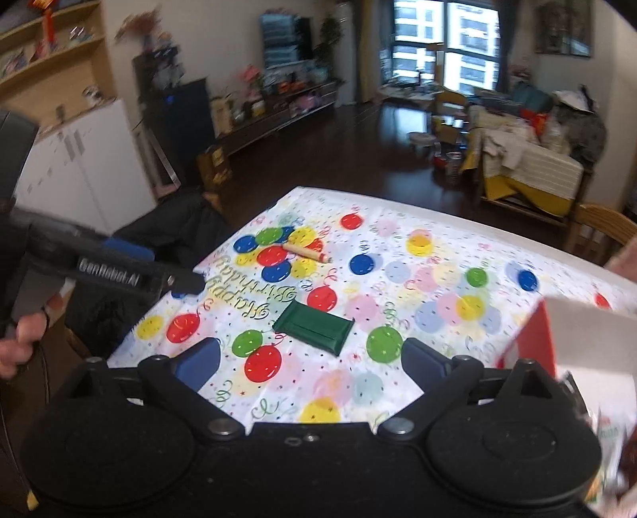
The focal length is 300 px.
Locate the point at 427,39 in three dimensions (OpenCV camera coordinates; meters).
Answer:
(1.767, -3.563, 3.259)

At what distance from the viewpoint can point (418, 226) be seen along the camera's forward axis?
500 mm

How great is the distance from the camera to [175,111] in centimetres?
174.6

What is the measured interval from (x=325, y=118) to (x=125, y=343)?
3.871m

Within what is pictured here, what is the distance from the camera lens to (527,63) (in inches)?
99.66

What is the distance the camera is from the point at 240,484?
4.1cm

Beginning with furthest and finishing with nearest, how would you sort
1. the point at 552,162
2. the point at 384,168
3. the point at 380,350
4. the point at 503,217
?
the point at 384,168, the point at 503,217, the point at 552,162, the point at 380,350

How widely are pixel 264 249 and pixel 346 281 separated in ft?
0.483

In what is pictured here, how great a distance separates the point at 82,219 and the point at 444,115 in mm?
4414

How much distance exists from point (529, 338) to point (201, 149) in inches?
94.49

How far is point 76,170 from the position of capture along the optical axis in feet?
4.082

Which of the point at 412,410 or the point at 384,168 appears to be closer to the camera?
the point at 412,410

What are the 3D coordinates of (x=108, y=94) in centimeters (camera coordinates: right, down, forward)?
(-134.7, -116.8, 134.9)

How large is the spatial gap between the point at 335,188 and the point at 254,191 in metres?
0.609

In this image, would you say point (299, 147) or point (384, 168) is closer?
point (384, 168)

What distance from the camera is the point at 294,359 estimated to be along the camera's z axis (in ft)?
1.083

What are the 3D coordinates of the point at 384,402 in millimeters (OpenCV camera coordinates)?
(75, 136, 283)

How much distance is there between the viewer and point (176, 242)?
556mm

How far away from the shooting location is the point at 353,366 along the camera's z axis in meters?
0.319

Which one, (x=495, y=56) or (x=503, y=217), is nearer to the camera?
(x=503, y=217)

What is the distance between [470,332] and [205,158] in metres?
2.202

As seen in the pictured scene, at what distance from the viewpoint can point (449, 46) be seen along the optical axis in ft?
10.367

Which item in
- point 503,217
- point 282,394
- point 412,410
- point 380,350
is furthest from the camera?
point 503,217
